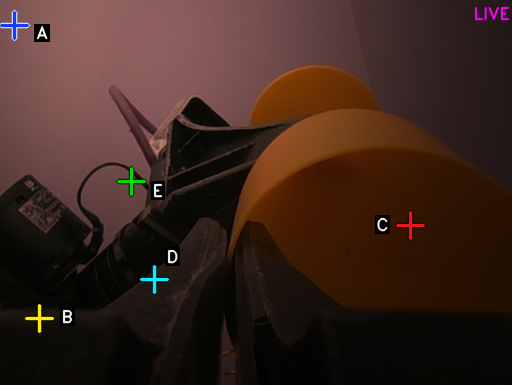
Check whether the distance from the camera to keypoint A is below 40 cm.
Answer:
No.
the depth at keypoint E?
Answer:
The depth of keypoint E is 70.9 cm.
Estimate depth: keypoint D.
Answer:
The distance between the lens and keypoint D is 9.6 cm.
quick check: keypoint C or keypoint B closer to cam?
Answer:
Between keypoint C and keypoint B, the one more in the foreground is keypoint B.
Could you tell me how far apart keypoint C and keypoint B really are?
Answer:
The vector from keypoint C to keypoint B has a length of 14.6 cm.
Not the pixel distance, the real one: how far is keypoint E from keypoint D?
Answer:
The distance from keypoint E to keypoint D is 63.4 cm.
